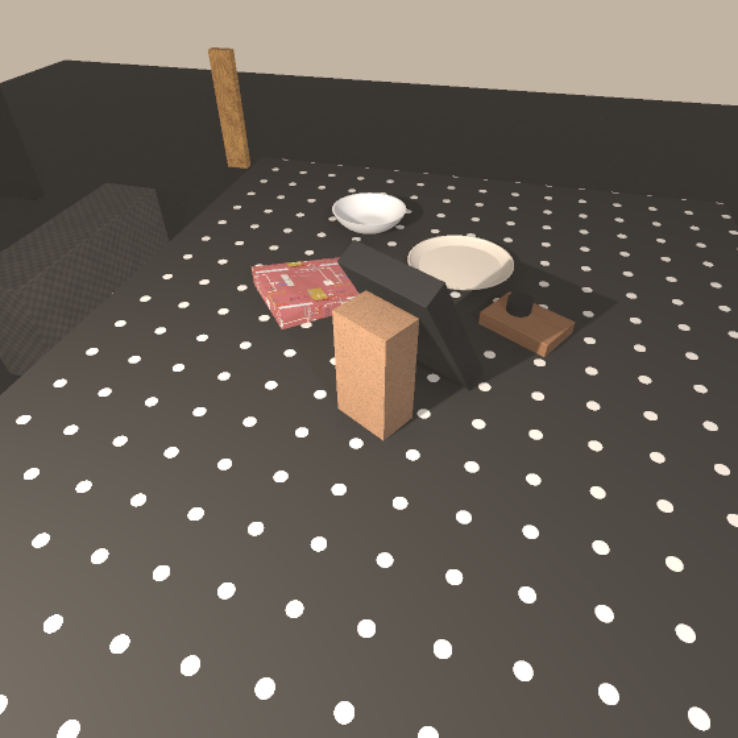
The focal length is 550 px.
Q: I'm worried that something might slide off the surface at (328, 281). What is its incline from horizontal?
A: 9°
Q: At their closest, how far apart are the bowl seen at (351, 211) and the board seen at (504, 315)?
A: 8.8 inches
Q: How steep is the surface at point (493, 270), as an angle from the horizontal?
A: 1°
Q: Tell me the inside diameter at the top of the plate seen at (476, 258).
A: 5.7 inches
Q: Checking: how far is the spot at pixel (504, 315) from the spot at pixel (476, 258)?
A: 6.3 inches
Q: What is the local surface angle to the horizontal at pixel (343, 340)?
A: 90°
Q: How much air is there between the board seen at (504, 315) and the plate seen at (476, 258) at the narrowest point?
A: 1.1 inches
